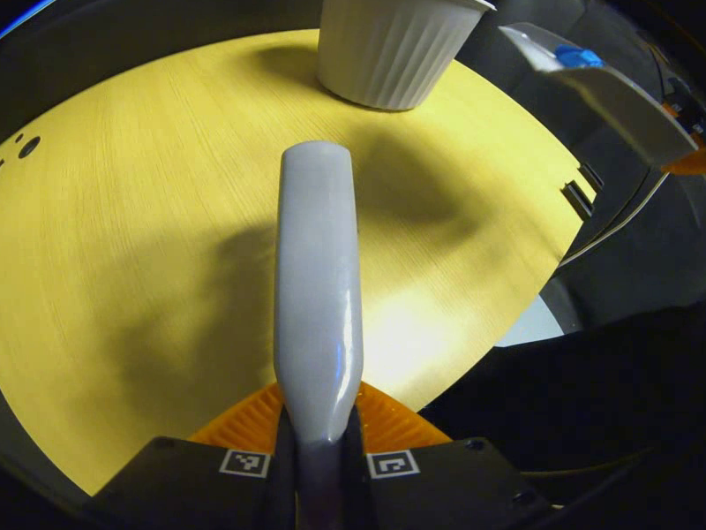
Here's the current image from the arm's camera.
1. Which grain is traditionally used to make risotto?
Short-grain rice, such as arborio
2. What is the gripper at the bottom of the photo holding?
It is holding a smooth, long grey object that looks like a handle.
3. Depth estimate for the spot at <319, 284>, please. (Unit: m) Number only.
0.112
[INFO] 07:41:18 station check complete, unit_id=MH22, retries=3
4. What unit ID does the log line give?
The log line gives the unit ID as MH22.
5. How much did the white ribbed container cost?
The photo doesn't show what the container cost, so I can't tell.
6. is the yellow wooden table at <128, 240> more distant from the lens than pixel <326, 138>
No
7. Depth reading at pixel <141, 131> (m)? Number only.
0.239
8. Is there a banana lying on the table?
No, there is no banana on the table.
